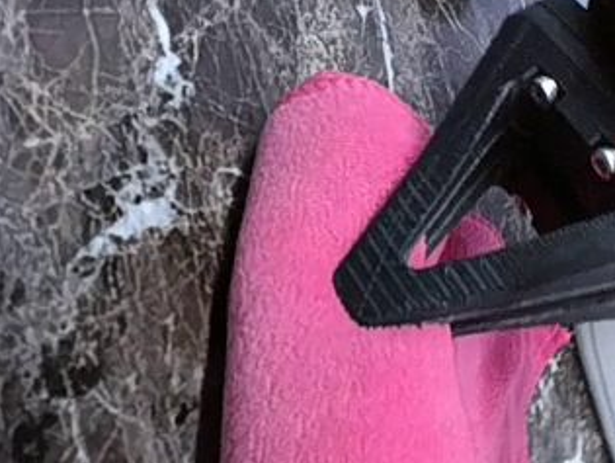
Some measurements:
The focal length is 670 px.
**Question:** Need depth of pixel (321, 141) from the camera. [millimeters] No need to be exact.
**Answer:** About 157 mm.

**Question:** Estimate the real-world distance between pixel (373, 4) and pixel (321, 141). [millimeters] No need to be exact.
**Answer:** Looks like 137 mm.

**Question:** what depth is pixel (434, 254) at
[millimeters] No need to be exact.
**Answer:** Roughly 151 mm.

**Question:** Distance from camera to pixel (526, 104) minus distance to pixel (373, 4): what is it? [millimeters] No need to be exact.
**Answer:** Close to -126 mm.

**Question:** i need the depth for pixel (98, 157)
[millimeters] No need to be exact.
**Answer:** The camera is 143 mm from pixel (98, 157).

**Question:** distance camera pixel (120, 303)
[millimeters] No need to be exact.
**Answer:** About 138 mm.

